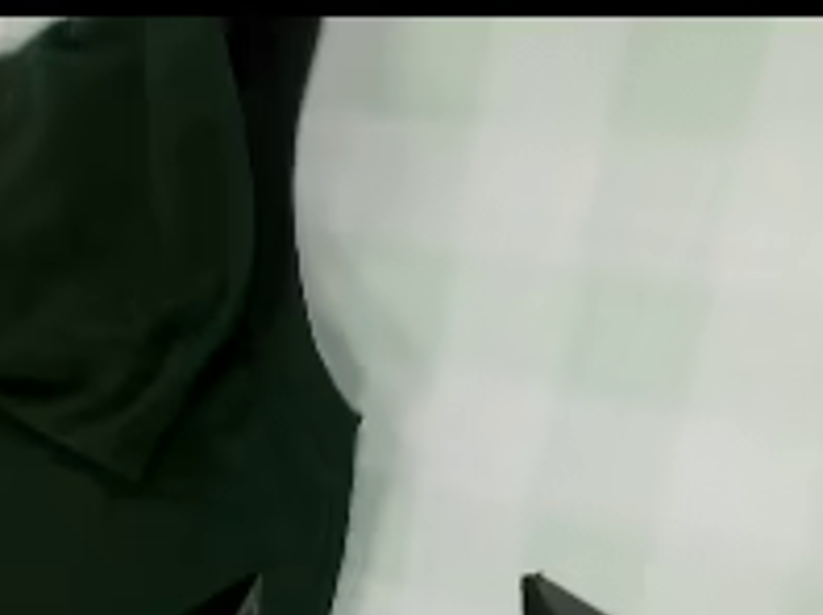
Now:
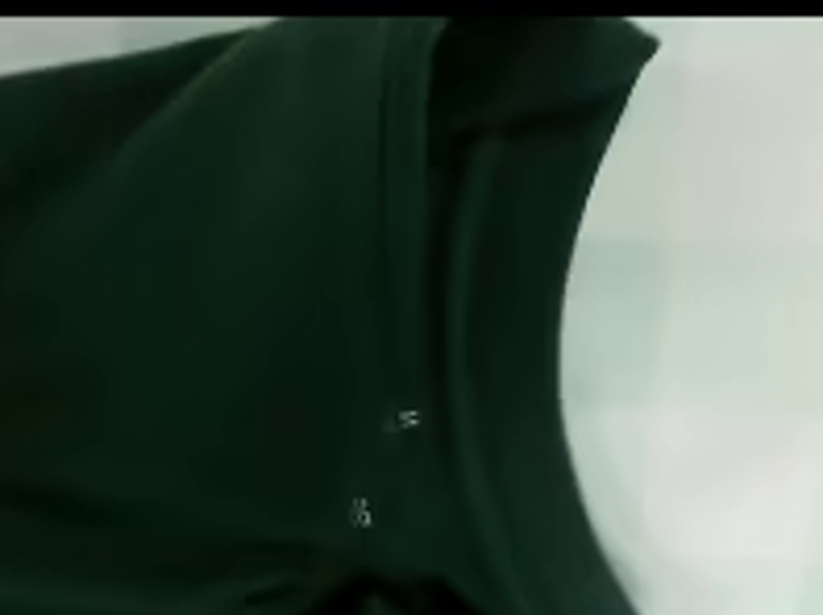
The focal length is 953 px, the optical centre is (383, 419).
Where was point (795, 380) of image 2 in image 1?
[803, 412]
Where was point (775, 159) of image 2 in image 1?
[807, 233]
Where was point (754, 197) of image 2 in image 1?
[788, 259]
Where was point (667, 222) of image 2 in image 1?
[718, 267]
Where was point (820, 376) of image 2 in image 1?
out of view
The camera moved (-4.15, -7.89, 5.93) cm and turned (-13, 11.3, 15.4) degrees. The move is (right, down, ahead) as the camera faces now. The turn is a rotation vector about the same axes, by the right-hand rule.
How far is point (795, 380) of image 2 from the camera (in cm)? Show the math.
In image 1: (803, 412)
Lens distortion: small
Without the rotation = (803, 412) rotated by (13, -11.3, -15.4) degrees = (562, 115)
Shift in y = 115 - 380 = -265 px
Pixels from centre = 115 - 419 = -304 px
Depth = (focal length × move down - pixels from centre × move ahead) / shift = (953 × (-7.89) - (-304) × 5.93) / (-265) = (-7519.17 - (-1802.72)) / (-265) = -5716.45 / (-265) = 21.6 cm
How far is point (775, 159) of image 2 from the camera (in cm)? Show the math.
In image 1: (807, 233)
Lens distortion: small
Without the rotation = (807, 233) rotated by (13, -11.3, -15.4) degrees = (531, -72)
Shift in x = 531 - 775 = -244 px
Pixels from centre = 531 - 383 = 148 px
Depth = (focal length × move right - pixels from centre × move ahead) / shift = (953 × (-4.15) - 148 × 5.93) / (-244) = (-3954.95 - 877.64) / (-244) = -4832.59 / (-244) = 19.8 cm
